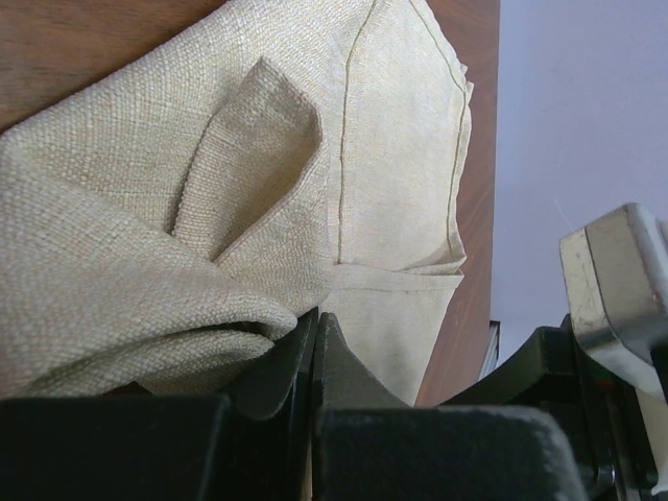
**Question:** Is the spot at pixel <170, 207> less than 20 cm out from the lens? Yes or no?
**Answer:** yes

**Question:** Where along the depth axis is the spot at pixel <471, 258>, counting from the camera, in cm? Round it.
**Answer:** about 46 cm

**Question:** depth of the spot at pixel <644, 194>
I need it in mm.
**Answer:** about 540 mm

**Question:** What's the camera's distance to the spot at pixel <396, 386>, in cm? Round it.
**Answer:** about 23 cm

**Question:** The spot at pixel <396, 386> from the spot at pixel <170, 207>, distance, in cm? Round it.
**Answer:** about 18 cm

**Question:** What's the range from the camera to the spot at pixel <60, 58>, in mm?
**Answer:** about 76 mm

